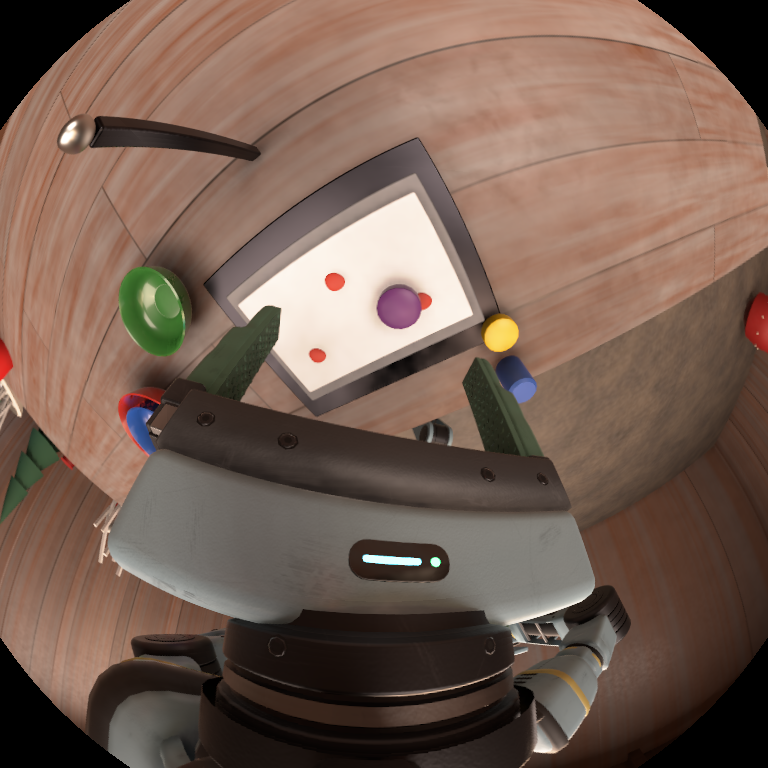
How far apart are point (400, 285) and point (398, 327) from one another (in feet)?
0.125

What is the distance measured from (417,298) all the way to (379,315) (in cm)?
3.7

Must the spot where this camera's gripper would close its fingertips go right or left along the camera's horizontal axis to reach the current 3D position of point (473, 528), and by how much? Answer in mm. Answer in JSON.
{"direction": "right", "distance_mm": 22}

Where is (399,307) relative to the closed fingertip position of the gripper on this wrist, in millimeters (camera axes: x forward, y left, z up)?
(82, -17, 45)

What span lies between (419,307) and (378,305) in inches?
1.41

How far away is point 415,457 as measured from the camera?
2.56 inches

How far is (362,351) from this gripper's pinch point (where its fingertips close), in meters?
0.133

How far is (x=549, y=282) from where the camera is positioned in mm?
249

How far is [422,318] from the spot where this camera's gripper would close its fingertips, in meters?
0.123

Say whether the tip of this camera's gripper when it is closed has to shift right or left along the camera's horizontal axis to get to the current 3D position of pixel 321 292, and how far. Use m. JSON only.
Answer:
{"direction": "left", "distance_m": 0.055}

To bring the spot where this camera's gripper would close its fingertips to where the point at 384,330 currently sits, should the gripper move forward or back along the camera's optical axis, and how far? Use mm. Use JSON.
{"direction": "forward", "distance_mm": 117}

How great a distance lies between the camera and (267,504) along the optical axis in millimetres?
44

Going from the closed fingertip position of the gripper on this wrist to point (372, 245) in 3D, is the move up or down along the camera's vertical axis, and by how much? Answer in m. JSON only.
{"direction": "up", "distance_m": 0.098}

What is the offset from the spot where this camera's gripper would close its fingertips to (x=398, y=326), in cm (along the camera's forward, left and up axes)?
(9.5, -1.6, 3.1)

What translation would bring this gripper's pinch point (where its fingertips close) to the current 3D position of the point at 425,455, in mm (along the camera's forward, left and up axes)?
(-85, -13, -38)

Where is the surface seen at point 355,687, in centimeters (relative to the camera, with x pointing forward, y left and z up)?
(2.0, 0.4, -3.8)

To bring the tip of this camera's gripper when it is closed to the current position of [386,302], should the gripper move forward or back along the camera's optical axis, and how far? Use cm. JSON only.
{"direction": "forward", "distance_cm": 8.0}

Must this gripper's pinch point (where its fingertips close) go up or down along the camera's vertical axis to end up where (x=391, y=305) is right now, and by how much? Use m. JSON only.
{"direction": "up", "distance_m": 0.047}

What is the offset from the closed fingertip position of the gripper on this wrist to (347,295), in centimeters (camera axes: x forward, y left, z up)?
(9.4, 3.0, 6.1)

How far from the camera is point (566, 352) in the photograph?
0.301m
